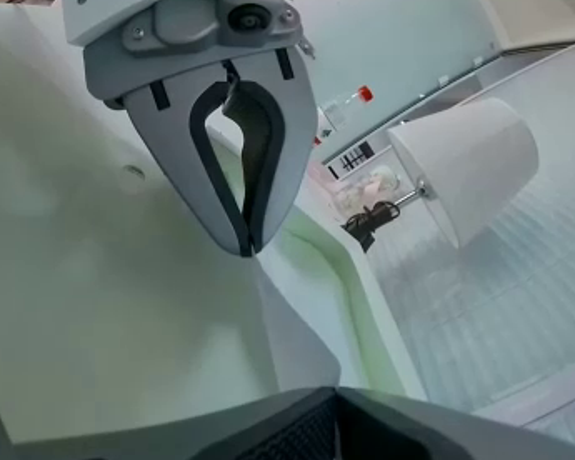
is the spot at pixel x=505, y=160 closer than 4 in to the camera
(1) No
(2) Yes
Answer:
1
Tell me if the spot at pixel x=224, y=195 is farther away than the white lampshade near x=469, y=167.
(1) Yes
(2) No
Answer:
2
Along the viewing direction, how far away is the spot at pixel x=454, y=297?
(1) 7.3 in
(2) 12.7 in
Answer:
2
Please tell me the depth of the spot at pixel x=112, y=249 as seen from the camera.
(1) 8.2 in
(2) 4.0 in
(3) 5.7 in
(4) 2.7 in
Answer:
3
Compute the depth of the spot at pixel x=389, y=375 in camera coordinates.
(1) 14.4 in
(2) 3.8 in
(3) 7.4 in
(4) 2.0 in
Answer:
3
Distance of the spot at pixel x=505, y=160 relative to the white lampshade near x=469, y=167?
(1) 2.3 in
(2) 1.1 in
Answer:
1
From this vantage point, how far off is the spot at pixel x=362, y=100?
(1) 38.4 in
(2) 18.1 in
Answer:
2
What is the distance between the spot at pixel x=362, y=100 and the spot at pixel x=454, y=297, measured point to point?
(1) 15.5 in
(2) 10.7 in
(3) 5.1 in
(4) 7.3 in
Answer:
1
